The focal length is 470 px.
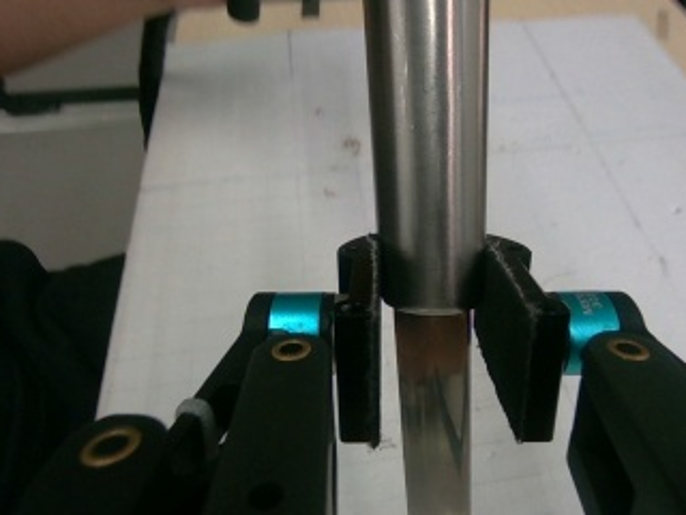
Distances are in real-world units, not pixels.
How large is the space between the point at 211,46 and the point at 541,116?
331 millimetres

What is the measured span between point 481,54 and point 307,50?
429mm

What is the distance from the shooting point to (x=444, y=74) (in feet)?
0.27

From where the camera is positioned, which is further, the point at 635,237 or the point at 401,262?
the point at 635,237

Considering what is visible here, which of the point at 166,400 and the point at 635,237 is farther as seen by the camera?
the point at 635,237

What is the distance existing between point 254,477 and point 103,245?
4.104ft

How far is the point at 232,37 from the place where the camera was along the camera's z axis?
490 millimetres

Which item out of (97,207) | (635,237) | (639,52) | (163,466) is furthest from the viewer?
(97,207)

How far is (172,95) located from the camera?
1.439 feet

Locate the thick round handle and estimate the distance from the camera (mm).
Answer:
[429,162], 85 mm

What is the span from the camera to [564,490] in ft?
0.78

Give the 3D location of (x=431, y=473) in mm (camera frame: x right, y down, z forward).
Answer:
(19, 45, 96)

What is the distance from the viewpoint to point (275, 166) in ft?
1.25

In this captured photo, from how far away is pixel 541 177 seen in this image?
363 millimetres

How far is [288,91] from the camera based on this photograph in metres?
0.44

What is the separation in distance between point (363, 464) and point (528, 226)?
0.20m

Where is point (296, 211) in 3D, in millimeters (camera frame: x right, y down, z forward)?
(-34, -35, 354)

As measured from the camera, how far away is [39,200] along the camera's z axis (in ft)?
4.12
